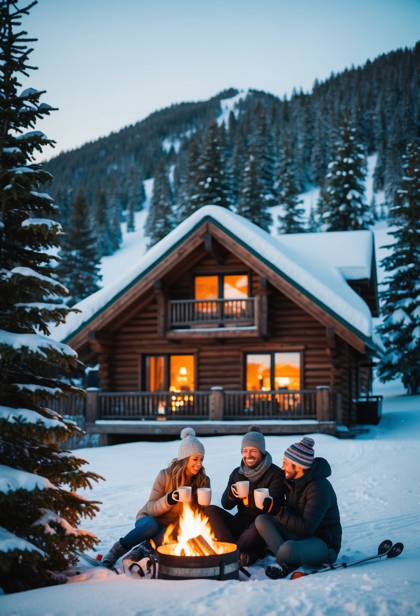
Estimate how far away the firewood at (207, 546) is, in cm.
550.0
